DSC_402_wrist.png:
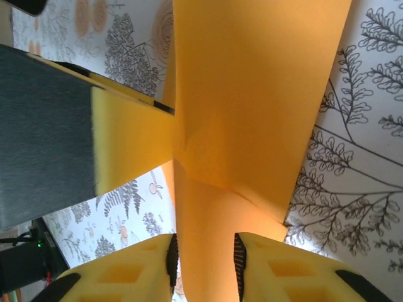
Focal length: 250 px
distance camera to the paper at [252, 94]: 4.3in
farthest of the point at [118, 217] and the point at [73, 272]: the point at [118, 217]
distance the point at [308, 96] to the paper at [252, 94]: 1.0in
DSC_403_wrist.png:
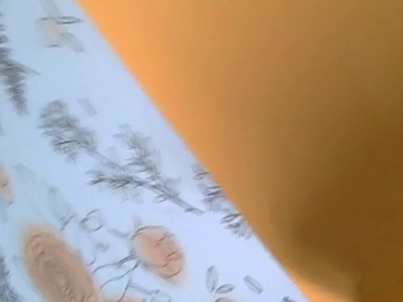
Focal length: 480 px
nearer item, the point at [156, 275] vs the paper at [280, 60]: the paper at [280, 60]
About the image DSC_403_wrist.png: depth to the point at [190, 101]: 4.3in
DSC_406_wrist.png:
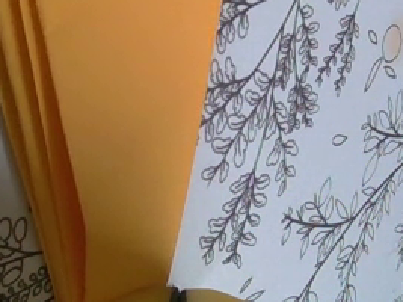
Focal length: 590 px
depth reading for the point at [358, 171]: 5.4in
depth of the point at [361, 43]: 5.0in
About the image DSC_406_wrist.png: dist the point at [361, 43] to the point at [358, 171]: 1.2in
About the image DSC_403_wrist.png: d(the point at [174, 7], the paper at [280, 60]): 1.1in
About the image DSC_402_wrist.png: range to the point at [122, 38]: 7.3in
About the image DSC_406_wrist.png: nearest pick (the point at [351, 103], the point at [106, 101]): the point at [106, 101]
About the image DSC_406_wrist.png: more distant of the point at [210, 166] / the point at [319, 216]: the point at [319, 216]
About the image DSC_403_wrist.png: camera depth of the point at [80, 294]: 6.9in
